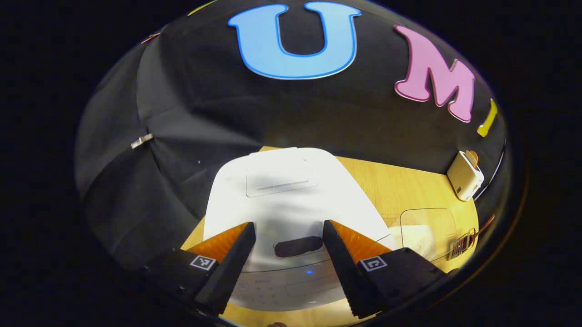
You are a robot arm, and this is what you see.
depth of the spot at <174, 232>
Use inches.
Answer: About 20.0 in.
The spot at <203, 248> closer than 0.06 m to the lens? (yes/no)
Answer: No
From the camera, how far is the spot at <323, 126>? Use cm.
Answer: Roughly 43.7 cm.
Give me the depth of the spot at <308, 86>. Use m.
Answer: Close to 0.324 m.
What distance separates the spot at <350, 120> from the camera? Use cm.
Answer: The spot at <350, 120> sits about 38.6 cm away.
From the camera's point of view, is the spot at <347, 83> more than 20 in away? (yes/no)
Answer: No
